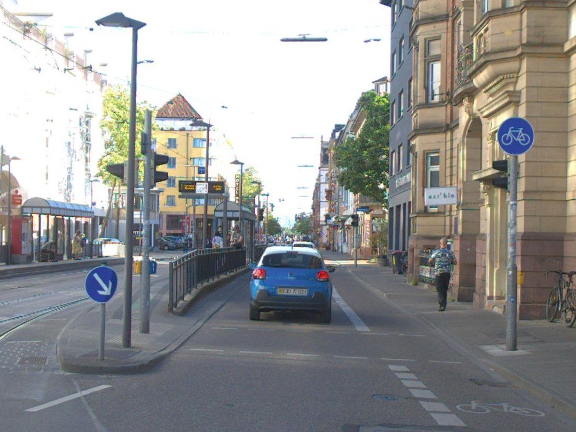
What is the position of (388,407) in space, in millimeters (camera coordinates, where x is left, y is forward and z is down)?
(-885, 7562, 1608)

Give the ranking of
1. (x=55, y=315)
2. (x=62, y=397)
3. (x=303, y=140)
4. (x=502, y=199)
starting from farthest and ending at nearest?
(x=303, y=140) > (x=502, y=199) > (x=55, y=315) > (x=62, y=397)

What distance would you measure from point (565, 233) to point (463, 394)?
35.2 ft

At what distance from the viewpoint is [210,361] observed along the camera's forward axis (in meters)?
9.91

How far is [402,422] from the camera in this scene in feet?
22.6

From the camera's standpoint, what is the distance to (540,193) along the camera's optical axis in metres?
18.2

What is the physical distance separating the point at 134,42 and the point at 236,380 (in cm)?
553

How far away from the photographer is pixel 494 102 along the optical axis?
66.2 feet

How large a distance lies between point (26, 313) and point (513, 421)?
40.1ft

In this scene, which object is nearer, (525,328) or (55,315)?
(525,328)

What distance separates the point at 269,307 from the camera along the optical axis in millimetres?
17427

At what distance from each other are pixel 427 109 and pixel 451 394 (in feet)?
82.0

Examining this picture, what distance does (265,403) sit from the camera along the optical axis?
7197 millimetres

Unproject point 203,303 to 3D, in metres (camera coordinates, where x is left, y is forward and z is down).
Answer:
(2.01, 20.61, 1.99)

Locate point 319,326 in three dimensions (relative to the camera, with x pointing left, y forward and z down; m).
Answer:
(-0.57, 15.65, 1.92)

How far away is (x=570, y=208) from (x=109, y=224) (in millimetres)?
62420

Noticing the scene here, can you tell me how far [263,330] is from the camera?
14.5m

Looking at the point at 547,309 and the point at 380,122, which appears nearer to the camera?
the point at 547,309

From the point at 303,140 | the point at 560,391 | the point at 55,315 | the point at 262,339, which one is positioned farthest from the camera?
the point at 303,140

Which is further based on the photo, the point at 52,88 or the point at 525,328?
the point at 52,88

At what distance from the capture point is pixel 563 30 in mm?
18353

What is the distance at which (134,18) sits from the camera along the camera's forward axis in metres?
12.2

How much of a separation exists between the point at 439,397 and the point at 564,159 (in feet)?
37.2
